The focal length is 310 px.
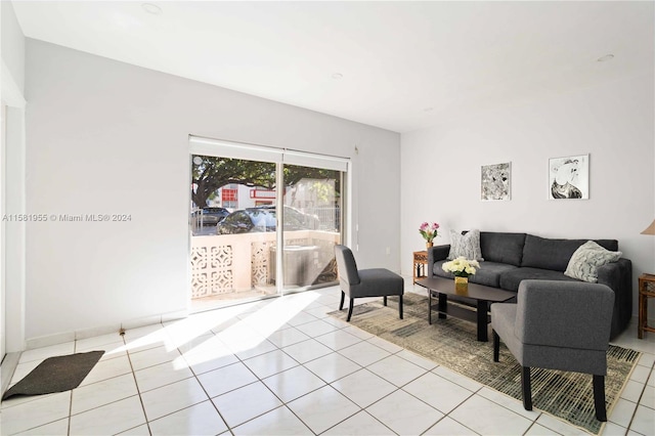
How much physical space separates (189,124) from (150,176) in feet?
2.53

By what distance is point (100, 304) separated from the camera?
3242 mm

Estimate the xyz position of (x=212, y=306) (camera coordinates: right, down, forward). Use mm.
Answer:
(-1483, 1140, 4051)

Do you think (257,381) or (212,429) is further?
(257,381)

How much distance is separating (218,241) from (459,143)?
4.11m

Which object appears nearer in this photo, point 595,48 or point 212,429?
point 212,429

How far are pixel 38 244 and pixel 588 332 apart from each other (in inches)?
175

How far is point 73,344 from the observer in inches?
119

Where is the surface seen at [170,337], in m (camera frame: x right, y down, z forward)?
(-1.60, 1.22, 3.21)

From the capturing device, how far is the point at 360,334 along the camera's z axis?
3.26m

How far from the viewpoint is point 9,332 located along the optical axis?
279 cm

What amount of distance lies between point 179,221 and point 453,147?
440 centimetres

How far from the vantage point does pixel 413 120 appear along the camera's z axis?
532cm

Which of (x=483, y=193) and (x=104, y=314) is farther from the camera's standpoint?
(x=483, y=193)

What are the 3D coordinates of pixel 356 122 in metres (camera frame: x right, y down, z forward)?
(0.51, -1.67, 5.50)

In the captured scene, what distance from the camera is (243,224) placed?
4332 millimetres

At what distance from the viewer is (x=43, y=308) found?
2.98 metres

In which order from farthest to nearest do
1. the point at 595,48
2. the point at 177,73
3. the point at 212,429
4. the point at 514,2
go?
the point at 177,73 > the point at 595,48 > the point at 514,2 > the point at 212,429

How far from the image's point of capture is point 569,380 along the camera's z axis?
235 centimetres

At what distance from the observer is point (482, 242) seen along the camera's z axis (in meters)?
4.75

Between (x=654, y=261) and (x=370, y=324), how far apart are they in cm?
318

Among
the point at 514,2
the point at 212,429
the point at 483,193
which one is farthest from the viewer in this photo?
the point at 483,193

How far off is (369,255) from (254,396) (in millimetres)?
3772
